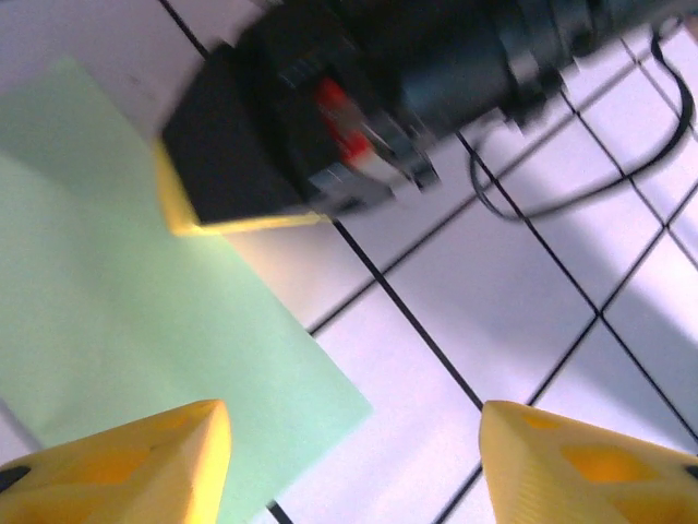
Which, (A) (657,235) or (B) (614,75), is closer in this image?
(A) (657,235)

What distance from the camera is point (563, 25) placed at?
112 mm

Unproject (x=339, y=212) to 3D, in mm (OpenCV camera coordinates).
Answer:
(-3, -19, 156)

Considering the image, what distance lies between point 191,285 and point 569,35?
0.16 metres

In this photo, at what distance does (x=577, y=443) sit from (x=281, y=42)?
104 mm

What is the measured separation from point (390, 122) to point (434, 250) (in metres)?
0.13

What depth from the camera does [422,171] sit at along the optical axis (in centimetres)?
15.6

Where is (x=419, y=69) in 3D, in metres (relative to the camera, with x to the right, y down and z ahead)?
(0.020, -0.053, 0.116)

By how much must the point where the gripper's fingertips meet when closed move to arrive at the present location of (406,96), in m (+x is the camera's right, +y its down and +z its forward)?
(0.015, -0.080, 0.025)

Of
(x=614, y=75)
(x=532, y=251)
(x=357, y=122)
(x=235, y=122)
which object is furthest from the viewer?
(x=614, y=75)

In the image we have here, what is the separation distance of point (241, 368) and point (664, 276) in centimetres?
27.6

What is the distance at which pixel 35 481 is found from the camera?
6.1 cm

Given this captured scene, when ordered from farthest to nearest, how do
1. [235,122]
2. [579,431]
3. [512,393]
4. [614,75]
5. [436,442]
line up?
[614,75]
[512,393]
[436,442]
[235,122]
[579,431]

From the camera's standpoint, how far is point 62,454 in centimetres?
6.8

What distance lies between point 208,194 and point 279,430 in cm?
10.1

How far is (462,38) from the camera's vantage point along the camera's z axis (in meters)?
0.11

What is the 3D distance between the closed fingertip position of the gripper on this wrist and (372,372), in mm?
106

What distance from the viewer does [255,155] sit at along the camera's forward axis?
13.2cm

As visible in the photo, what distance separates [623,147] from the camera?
30.4cm

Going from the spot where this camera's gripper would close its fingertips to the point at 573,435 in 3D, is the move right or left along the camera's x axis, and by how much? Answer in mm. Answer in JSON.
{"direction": "right", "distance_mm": 38}

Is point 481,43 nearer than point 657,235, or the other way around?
point 481,43

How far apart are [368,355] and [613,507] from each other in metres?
0.15

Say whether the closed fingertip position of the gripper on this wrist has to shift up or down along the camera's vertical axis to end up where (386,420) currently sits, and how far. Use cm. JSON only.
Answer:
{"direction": "down", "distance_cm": 3.6}

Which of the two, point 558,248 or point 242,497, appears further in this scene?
point 558,248

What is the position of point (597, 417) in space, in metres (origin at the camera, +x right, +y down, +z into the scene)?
(0.136, 0.083, 0.233)

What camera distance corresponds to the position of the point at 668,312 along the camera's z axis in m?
0.27

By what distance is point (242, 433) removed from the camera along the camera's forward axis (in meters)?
0.17
